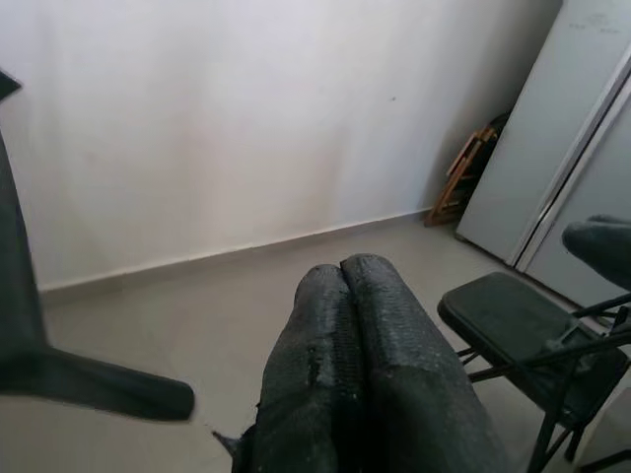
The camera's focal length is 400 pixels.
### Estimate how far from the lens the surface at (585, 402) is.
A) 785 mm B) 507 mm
A

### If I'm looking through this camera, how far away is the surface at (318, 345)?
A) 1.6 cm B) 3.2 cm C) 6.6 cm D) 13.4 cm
C

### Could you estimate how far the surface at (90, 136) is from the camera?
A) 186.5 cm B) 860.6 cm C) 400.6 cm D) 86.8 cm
D

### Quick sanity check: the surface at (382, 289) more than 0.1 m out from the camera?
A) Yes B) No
B

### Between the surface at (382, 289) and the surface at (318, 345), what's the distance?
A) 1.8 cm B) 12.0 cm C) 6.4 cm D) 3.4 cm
A

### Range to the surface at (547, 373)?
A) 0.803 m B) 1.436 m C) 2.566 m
A

